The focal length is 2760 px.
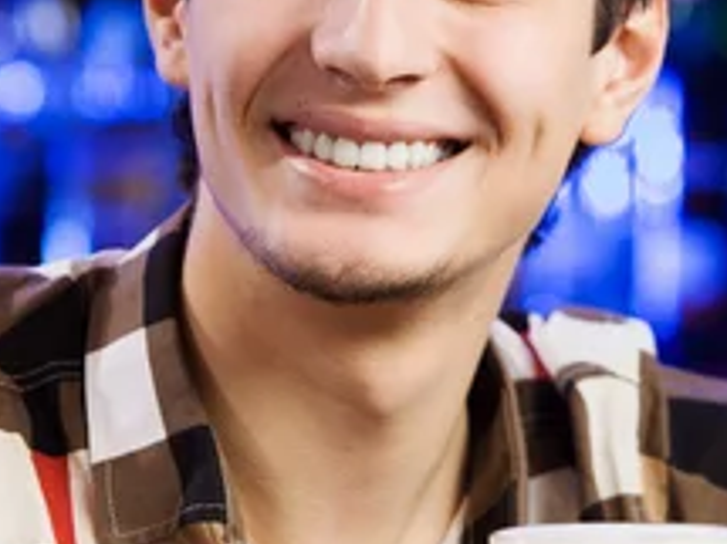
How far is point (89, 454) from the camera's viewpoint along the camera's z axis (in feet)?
5.43

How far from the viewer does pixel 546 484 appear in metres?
1.79

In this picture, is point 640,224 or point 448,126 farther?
point 640,224

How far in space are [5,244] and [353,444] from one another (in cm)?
178

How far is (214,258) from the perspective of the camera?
5.76ft

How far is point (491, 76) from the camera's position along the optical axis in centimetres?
167

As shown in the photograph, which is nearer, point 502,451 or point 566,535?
point 566,535

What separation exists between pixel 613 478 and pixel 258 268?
0.27 meters

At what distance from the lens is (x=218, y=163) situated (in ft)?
5.54

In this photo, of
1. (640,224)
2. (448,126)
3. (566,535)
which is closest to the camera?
(566,535)

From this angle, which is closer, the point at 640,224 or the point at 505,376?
the point at 505,376

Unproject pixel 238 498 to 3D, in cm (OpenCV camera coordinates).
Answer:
(-8, 14, 172)

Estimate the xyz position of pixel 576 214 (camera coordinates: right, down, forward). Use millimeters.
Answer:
(258, -70, 3348)

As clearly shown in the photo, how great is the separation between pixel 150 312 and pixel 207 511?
6.7 inches

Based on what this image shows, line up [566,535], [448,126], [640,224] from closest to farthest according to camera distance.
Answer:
[566,535], [448,126], [640,224]

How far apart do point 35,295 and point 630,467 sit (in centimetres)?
39

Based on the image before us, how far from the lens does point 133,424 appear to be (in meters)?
1.67

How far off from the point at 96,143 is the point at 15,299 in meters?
1.70

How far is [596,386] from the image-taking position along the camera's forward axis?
181cm

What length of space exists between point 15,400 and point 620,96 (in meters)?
0.48

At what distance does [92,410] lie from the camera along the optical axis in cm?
168

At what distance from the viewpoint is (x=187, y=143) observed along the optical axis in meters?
2.01

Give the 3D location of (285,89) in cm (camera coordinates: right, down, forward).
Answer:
(-5, -11, 165)
